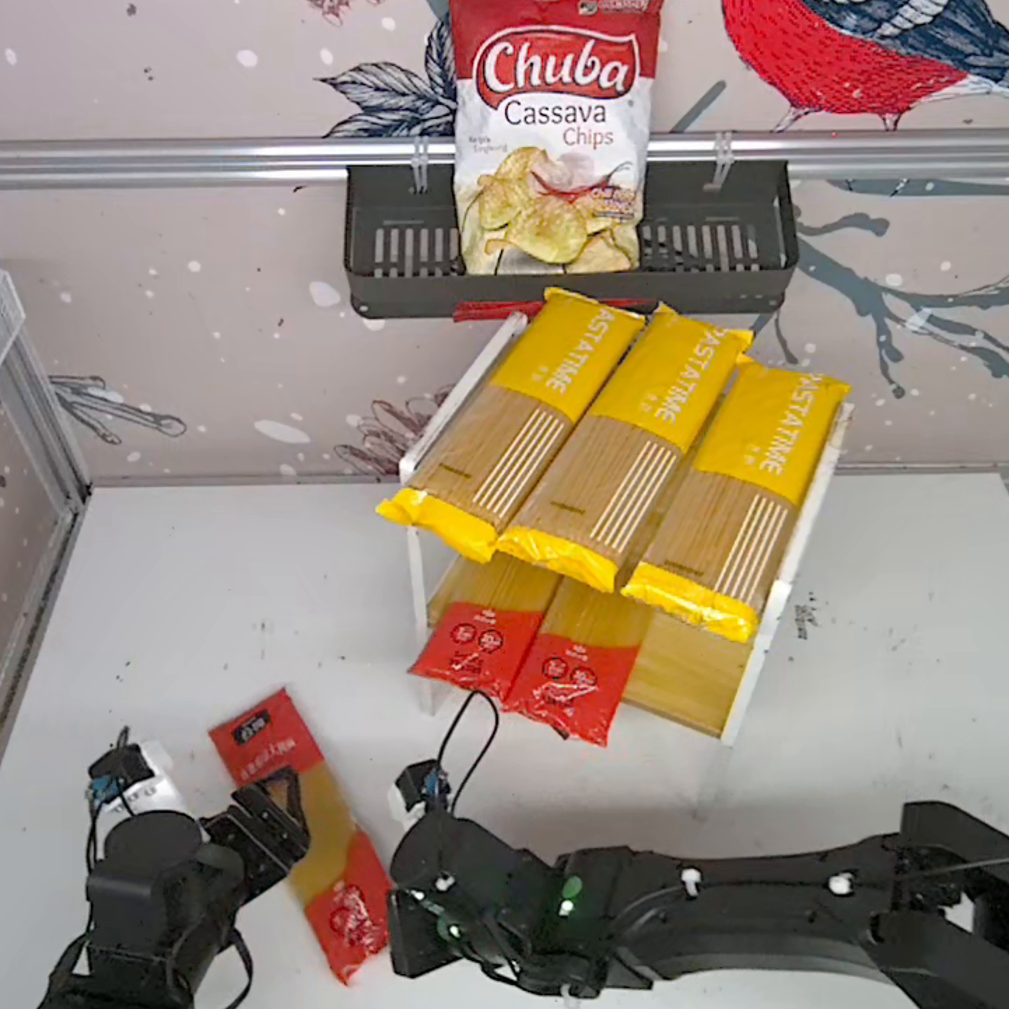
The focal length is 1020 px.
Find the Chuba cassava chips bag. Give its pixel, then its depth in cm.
(552, 80), 85.5 cm
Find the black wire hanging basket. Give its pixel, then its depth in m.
(718, 234), 0.960 m
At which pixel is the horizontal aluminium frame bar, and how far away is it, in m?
(955, 158), 0.961 m
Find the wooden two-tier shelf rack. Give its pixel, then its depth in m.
(414, 447), 0.759 m
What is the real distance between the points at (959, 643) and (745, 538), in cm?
50.8
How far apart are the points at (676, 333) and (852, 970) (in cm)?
52.6
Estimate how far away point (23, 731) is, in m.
1.034
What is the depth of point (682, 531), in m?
0.706
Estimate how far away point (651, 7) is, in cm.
85.8
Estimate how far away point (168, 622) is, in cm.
111.0
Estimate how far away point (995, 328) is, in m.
1.120
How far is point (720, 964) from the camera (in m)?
0.575
